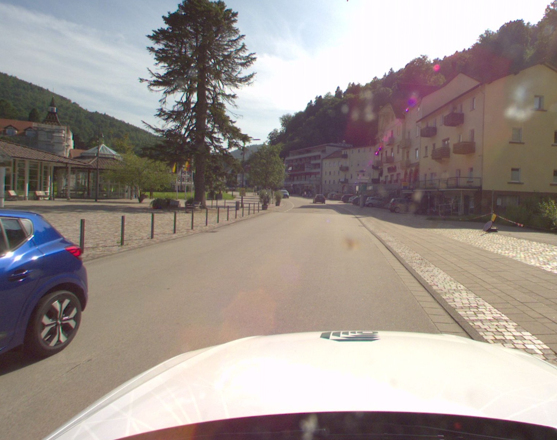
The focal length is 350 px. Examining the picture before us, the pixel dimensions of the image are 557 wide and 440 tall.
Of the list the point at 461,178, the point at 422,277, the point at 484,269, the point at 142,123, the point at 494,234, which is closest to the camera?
the point at 422,277

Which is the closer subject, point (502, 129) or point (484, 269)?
point (484, 269)

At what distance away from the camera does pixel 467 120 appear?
32266 mm

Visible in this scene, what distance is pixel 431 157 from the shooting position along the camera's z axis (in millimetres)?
41951

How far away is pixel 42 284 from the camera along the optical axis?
388 centimetres

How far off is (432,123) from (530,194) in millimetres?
16553

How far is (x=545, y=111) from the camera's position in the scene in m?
28.6

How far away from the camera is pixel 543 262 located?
294 inches

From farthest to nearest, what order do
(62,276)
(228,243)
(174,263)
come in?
(228,243) → (174,263) → (62,276)

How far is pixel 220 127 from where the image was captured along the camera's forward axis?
30001mm

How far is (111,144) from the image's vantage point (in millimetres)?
55664

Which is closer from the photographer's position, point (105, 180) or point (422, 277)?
point (422, 277)

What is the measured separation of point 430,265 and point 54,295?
6.75 m

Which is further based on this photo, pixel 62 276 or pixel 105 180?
pixel 105 180

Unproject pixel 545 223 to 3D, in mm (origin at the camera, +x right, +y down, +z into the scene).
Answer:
(14259, 271, 16705)

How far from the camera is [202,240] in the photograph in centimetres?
1337

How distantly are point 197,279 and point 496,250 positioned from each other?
809cm

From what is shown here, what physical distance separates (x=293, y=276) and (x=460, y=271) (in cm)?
349

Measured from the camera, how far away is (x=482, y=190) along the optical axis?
29.4 metres

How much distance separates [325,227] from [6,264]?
15727 mm

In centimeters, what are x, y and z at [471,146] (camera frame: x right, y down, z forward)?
(1840, -686, 3063)

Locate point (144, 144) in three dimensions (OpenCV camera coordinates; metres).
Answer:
(-10.48, -6.10, 30.82)

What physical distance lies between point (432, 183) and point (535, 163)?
10.0 m
